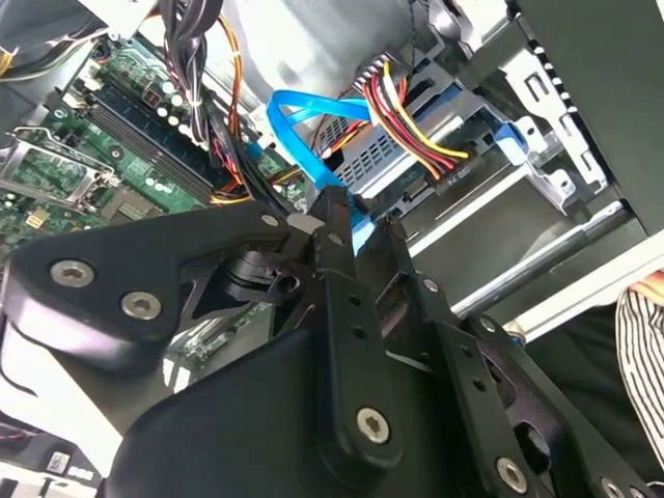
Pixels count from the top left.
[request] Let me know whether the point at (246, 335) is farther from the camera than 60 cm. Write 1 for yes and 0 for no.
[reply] 0
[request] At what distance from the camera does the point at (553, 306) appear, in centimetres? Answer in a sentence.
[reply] From the viewpoint of this photo, the point at (553, 306) is 48.2 cm away.
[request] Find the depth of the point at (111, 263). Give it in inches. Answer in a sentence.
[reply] The estimated depth of the point at (111, 263) from the camera is 2.8 in.
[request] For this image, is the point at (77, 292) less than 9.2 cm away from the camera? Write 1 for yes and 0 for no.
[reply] 1
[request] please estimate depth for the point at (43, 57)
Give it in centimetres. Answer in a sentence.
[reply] Looking through the camera, the point at (43, 57) is about 26.7 cm away.
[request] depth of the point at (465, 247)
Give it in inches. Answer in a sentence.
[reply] In camera coordinates, the point at (465, 247) has a depth of 10.7 in.
